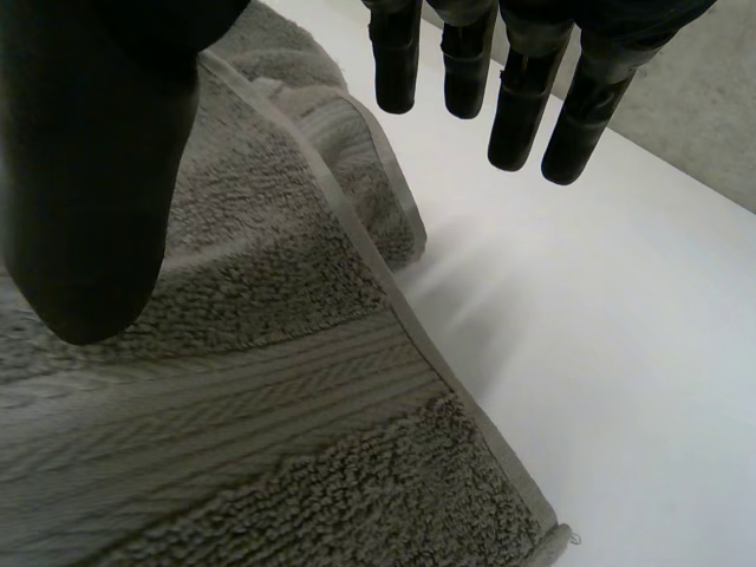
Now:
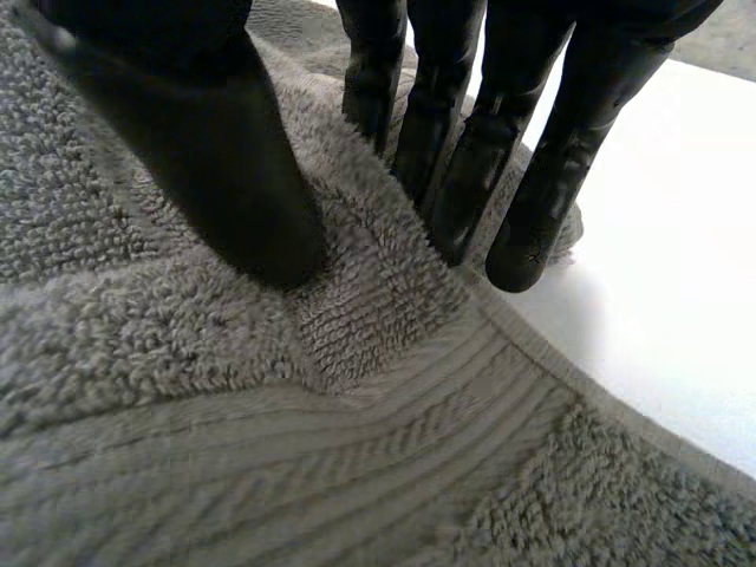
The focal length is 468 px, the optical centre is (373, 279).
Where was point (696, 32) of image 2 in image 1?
hidden
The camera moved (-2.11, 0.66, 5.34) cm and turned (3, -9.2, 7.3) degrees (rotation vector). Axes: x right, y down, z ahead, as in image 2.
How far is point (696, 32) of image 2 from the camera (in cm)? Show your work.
Same point in image 1: hidden, so can't triangulate
Depth by eye ≈ 47.2 cm
